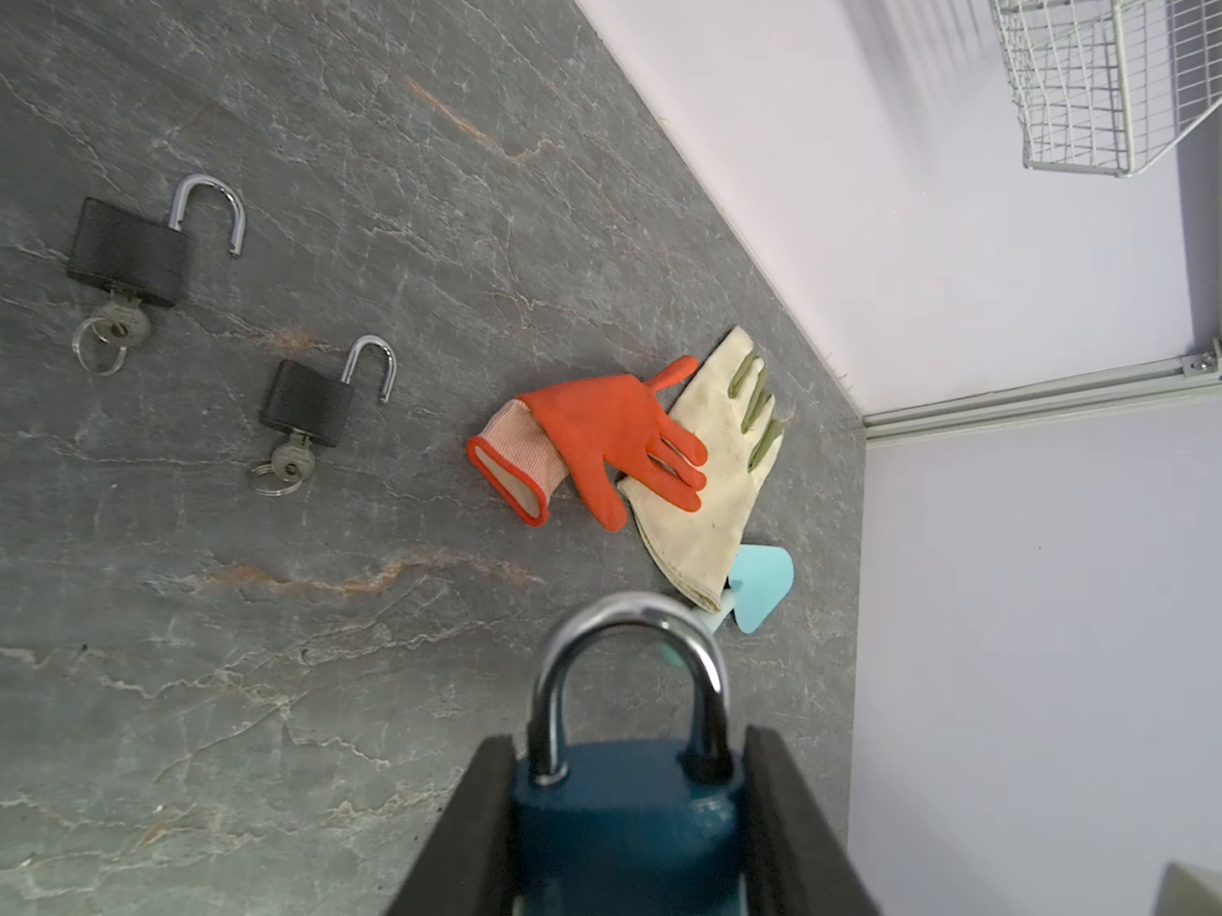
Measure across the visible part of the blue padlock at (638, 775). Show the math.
Physical size ≈ 3.4 cm
Endpoints: (515, 776), (741, 775)
Apparent size = √((741 - 515)² + (776 - 775)²) = 226 px
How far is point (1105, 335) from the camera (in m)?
0.657
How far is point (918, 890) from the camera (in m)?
0.582
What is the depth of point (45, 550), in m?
0.195
